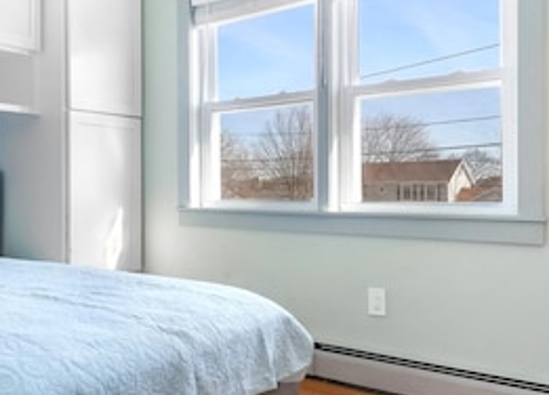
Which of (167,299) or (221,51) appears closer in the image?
(167,299)

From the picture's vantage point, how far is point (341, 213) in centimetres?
310

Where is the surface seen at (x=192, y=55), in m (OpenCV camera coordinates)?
(-0.50, -0.83, 3.60)

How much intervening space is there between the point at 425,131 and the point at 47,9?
2111 mm

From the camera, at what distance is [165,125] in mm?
3703

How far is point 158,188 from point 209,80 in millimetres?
713

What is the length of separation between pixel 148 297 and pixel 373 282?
126 cm

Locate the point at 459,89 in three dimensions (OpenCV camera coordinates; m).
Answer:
(0.78, -0.48, 2.92)

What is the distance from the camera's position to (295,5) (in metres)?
3.31

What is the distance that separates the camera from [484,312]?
2.79 m

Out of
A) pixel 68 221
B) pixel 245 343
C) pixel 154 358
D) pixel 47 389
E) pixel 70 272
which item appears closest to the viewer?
pixel 47 389

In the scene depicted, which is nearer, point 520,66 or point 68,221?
point 520,66

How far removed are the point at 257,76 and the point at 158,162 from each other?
2.64 ft

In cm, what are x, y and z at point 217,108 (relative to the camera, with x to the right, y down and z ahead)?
(-35, -52, 358)

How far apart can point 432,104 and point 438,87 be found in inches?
3.2

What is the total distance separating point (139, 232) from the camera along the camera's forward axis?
3765 millimetres

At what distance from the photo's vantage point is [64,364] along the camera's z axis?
1423 mm

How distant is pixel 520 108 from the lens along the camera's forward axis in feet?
8.90

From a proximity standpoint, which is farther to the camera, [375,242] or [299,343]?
[375,242]

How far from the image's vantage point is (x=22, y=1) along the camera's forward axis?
3.22 metres

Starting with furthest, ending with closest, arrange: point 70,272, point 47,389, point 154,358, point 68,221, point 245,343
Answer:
point 68,221, point 70,272, point 245,343, point 154,358, point 47,389

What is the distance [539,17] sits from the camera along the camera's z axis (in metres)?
2.67

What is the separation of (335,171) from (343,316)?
0.70 meters
